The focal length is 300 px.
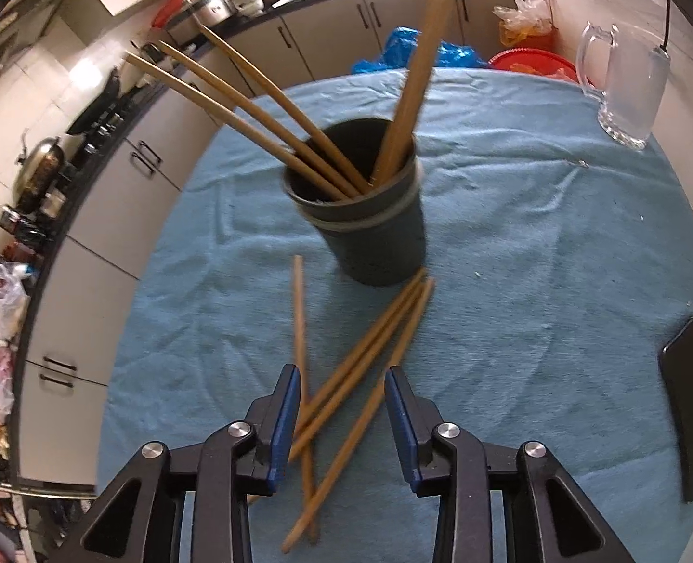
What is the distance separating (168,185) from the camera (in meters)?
0.939

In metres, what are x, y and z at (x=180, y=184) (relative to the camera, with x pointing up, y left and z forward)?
(0.393, 0.655, 0.997)

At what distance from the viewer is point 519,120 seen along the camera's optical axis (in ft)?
0.867

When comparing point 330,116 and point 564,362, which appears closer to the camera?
point 564,362

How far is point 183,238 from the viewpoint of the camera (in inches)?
13.15

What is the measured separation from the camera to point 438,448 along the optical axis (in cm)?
6.8

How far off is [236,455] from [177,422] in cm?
22.6

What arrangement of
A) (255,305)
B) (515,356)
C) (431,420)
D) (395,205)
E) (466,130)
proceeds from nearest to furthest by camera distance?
(431,420) < (395,205) < (515,356) < (255,305) < (466,130)

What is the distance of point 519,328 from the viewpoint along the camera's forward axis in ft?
0.602

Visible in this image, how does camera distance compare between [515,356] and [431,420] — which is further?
[515,356]

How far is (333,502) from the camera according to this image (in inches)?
6.55

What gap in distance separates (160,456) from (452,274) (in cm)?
21.3

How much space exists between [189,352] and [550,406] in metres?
0.313

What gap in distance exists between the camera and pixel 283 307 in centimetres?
24.7

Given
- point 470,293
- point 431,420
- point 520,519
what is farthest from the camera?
point 470,293

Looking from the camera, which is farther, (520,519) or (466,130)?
(466,130)

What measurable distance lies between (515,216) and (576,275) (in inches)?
2.89

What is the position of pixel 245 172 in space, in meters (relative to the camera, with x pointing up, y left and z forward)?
(0.142, 0.129, 0.349)

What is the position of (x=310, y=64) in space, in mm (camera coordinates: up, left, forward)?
(1044, 166, 1134)

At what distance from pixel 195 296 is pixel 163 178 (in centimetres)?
91.6

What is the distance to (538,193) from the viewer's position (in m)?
0.221

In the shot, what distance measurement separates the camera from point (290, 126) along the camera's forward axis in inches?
14.60

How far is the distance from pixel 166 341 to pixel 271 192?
202mm
